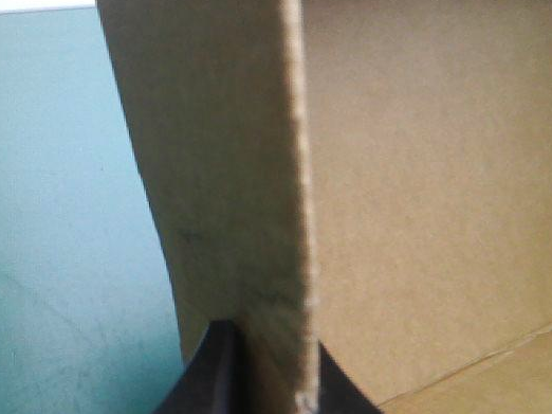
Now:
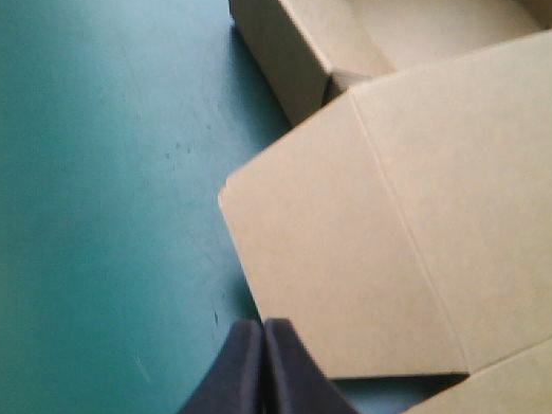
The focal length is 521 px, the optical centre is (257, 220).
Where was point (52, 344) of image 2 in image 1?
out of view
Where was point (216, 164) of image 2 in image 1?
out of view
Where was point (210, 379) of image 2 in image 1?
on the gripper
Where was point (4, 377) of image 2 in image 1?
out of view
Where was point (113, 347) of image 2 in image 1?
out of view
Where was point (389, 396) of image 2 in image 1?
out of view
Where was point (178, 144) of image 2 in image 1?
out of view
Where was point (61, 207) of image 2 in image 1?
out of view
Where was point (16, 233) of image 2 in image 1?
out of view
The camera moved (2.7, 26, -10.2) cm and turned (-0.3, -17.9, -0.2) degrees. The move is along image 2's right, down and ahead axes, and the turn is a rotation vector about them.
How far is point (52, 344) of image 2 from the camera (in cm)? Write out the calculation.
Match in image 1: out of view, so can't triangulate
Estimated depth ≈ 33.3 cm
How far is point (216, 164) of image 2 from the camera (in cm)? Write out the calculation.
Match in image 1: out of view, so can't triangulate
Estimated depth ≈ 40.9 cm
